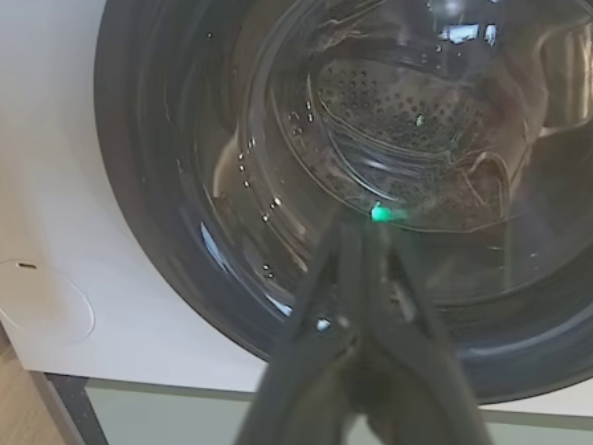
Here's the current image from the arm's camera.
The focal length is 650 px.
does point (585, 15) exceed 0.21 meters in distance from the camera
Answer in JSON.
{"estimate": true}
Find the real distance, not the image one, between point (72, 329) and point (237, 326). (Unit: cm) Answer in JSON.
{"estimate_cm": 22.1}
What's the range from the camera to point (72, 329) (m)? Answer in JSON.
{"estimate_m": 0.705}
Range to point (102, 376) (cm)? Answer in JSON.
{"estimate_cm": 74.7}
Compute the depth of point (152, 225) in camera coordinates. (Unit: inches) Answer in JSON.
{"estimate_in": 20.7}
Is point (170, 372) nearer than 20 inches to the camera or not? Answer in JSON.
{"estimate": false}
